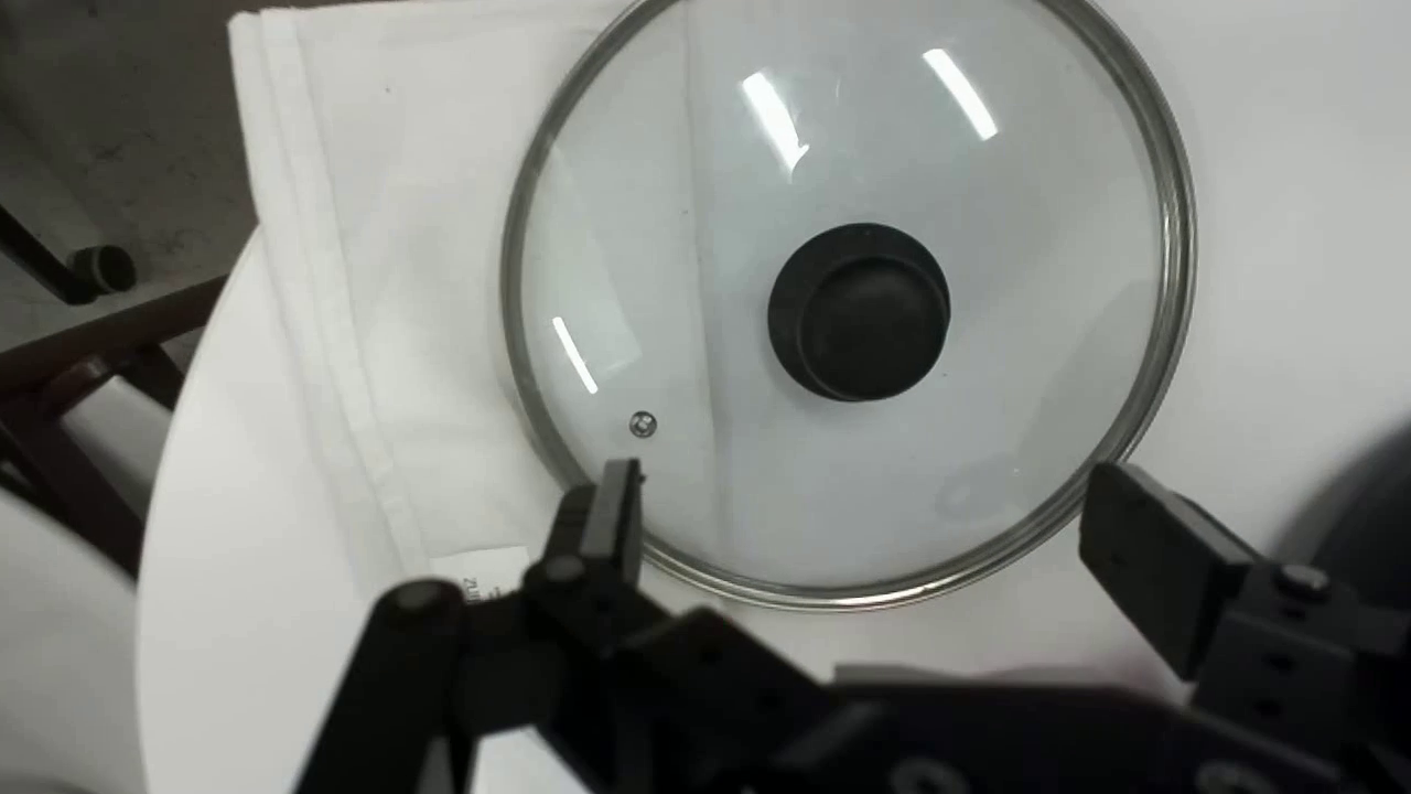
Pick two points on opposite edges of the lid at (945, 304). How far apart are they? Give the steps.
True size ≈ 24.6 cm
Edges: (504, 304), (1188, 304)
Apparent size = 1188 − 504 = 684 px
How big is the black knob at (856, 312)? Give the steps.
True size ≈ 5.8 cm
Edges: (768, 312), (949, 312)
Apparent size = 949 − 768 = 181 px
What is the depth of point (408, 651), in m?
0.097
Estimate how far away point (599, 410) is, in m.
0.307
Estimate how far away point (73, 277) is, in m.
1.045
